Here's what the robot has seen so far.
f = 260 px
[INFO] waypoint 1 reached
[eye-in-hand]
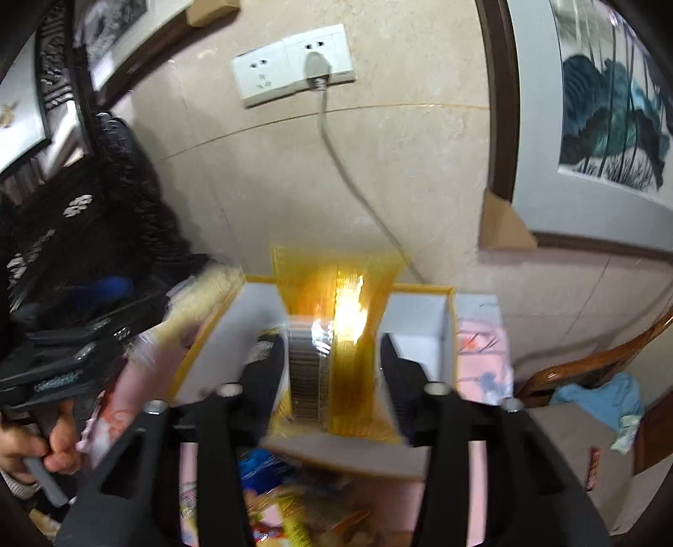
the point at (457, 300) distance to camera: 17 inches.
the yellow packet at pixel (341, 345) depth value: 4 inches.
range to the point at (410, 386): 3 inches.
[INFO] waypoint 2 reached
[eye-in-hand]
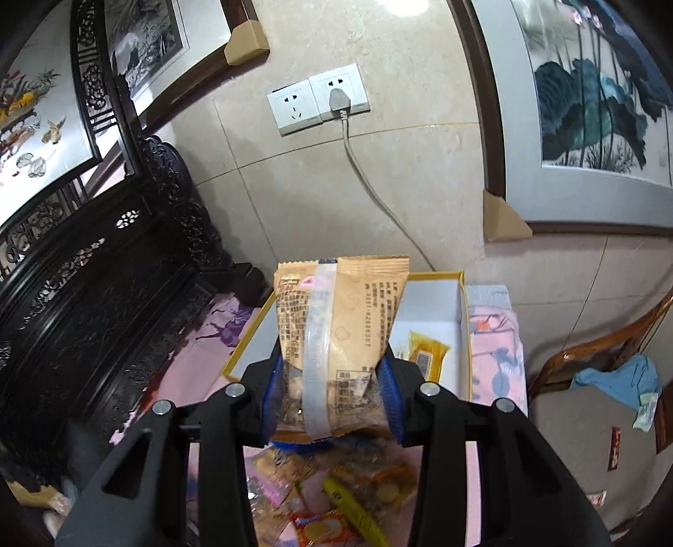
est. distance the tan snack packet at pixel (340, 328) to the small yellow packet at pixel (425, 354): 12 inches.
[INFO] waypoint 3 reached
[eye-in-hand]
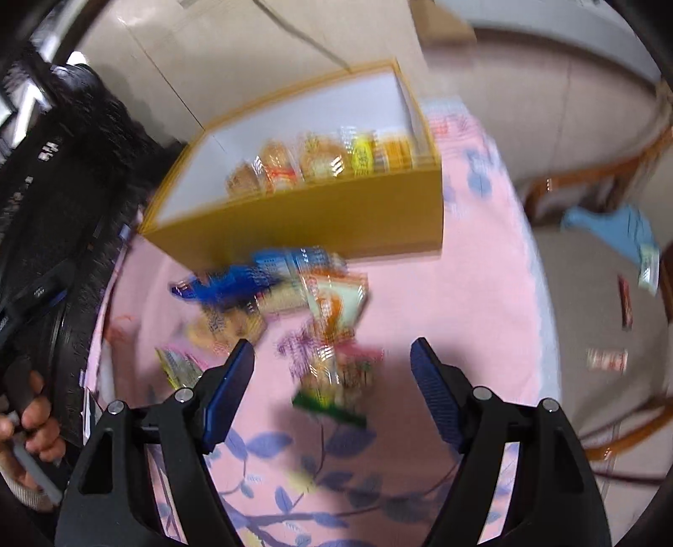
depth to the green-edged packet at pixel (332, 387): 8 inches.
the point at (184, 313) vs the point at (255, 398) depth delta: 3 inches.
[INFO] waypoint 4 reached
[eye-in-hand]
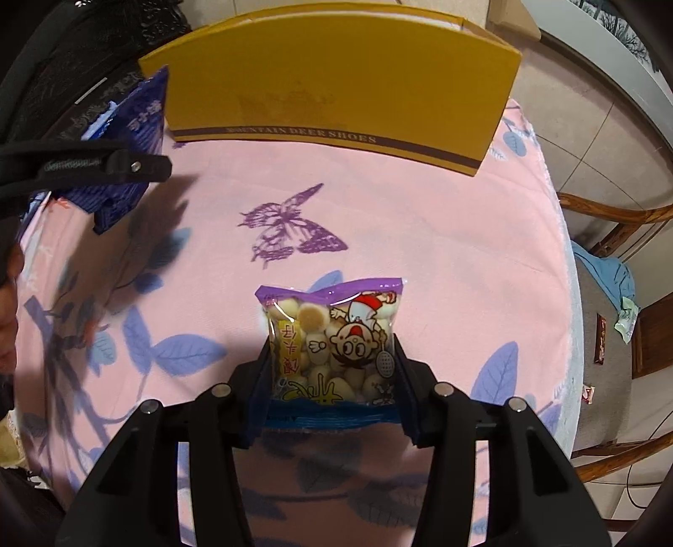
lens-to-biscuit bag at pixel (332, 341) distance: 4 inches.
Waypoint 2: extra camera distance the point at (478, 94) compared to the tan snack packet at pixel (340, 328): 6 inches.
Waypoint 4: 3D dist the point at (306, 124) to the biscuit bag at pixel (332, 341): 7 inches.
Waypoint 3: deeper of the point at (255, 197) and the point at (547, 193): The point at (547, 193).
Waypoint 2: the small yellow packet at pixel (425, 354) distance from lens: 14 inches.
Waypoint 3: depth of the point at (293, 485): 7 inches.
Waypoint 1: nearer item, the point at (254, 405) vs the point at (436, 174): The point at (254, 405).
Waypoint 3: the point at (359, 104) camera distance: 12 inches.
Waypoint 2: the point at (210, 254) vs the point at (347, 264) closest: The point at (347, 264).
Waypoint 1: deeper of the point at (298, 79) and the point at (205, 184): The point at (205, 184).
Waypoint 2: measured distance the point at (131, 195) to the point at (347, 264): 23 inches.
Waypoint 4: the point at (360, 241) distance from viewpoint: 7 inches.
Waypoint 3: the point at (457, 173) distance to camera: 11 inches.
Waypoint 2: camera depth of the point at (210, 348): 22 inches.
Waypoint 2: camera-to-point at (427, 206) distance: 17 inches.
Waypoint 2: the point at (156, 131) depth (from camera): 19 inches.
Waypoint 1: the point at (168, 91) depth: 12 inches.
